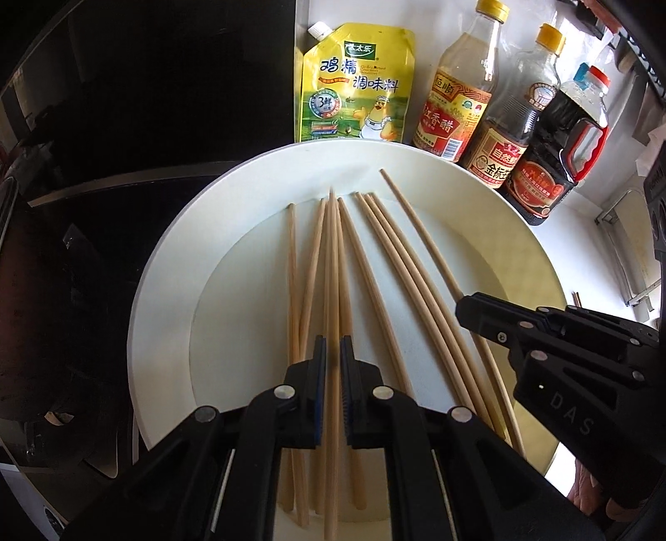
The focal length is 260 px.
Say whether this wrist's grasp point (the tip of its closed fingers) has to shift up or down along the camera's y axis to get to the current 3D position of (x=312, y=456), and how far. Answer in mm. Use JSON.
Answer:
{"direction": "down", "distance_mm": 72}

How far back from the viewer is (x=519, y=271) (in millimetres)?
175

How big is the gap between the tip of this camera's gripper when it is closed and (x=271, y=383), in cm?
5.2

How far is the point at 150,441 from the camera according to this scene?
0.075m

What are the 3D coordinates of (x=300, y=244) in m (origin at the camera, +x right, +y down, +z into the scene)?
(-0.025, -0.026, 0.192)

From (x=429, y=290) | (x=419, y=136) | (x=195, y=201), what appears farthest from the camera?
(x=419, y=136)

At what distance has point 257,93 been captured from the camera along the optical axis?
7.20 inches

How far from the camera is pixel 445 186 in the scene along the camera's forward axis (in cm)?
19.3

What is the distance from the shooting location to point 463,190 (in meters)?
0.186

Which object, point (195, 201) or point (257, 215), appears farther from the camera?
point (257, 215)

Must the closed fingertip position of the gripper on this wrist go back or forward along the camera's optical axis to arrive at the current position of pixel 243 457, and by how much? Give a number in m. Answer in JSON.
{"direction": "back", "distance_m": 0.081}

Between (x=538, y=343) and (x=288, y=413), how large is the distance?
0.100 metres

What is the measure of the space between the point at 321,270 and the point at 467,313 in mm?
104

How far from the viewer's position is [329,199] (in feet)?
0.694

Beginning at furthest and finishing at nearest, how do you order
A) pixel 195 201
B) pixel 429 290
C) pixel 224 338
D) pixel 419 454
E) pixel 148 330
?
pixel 429 290, pixel 224 338, pixel 195 201, pixel 148 330, pixel 419 454

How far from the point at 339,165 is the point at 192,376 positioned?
191 millimetres

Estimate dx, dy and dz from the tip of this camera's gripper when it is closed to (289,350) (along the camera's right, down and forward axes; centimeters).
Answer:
(-2.7, 1.0, 2.1)

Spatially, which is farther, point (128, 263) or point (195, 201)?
point (128, 263)

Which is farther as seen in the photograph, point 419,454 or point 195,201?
point 195,201

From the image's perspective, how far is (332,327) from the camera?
0.158 meters

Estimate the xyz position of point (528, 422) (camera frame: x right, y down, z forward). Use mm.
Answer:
(144, 106, 123)

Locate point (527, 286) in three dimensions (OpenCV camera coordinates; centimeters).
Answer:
(16.3, 0.6, 16.9)

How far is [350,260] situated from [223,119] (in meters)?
0.194

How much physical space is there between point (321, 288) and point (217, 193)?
97 millimetres

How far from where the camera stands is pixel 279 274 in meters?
0.181

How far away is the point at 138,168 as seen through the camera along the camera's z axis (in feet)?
0.801

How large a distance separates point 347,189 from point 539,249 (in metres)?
0.172
